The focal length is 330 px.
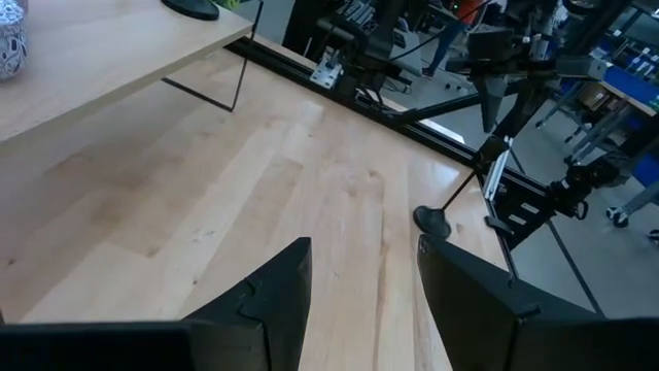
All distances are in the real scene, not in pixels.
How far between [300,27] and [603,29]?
0.786 metres

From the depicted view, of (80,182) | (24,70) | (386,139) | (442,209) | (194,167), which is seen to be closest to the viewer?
(24,70)

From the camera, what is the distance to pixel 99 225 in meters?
0.315

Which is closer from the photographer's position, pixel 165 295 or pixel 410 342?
pixel 165 295

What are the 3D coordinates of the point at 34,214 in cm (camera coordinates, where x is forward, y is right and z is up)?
(29.8, -26.9, -2.3)

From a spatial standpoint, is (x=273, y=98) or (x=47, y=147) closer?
(x=47, y=147)

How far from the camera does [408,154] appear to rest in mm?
717

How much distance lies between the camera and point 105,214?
32.6cm

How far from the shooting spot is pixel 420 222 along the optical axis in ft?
1.744

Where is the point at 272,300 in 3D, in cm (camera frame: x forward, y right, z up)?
(6.5, -1.2, -2.2)

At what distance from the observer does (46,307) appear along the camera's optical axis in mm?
251

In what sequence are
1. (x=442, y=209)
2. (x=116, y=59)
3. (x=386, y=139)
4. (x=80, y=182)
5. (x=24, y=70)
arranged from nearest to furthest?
1. (x=24, y=70)
2. (x=116, y=59)
3. (x=80, y=182)
4. (x=442, y=209)
5. (x=386, y=139)

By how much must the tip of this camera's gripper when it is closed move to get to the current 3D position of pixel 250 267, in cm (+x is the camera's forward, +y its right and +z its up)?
(24.0, -9.6, -6.3)

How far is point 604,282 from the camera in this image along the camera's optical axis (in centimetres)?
260.3

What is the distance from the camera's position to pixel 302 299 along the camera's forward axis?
86mm

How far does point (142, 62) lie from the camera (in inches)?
10.99

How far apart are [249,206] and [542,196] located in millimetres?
741

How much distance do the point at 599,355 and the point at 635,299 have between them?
3.585 m

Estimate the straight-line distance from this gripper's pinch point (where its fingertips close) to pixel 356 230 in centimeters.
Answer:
35.6

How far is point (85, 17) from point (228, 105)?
0.893 ft

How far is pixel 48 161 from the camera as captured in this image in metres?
0.344

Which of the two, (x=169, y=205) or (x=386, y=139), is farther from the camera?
(x=386, y=139)

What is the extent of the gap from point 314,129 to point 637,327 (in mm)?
605

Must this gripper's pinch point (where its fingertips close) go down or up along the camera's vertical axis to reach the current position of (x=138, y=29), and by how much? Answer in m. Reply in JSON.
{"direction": "up", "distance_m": 0.172}

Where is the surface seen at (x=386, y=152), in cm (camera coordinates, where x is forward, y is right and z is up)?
(67.8, 11.0, 7.5)

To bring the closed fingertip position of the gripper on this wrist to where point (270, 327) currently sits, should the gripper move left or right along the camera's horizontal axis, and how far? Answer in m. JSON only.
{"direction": "left", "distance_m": 0.022}

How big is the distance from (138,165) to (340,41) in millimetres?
773
